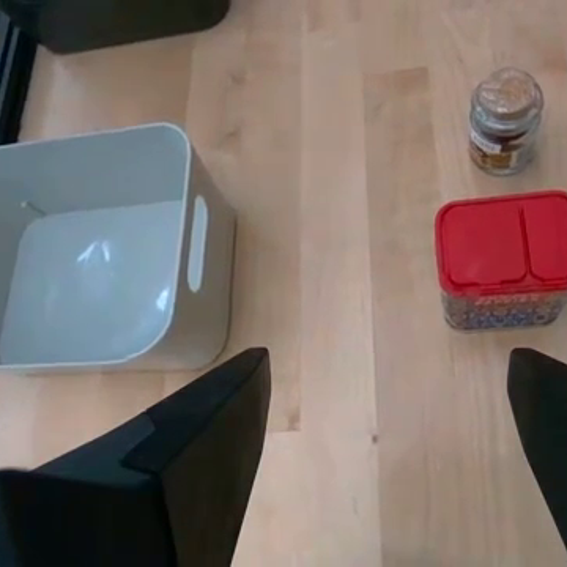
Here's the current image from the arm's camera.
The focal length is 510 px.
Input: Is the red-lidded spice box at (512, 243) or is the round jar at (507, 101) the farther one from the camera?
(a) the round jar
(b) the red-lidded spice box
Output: a
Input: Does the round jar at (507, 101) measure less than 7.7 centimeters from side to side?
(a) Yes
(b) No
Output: a
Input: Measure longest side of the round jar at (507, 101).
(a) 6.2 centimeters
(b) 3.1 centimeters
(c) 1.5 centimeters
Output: a
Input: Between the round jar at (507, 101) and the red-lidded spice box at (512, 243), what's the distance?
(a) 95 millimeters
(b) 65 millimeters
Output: a
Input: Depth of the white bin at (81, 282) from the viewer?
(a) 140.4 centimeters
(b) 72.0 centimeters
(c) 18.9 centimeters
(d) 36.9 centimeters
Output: d
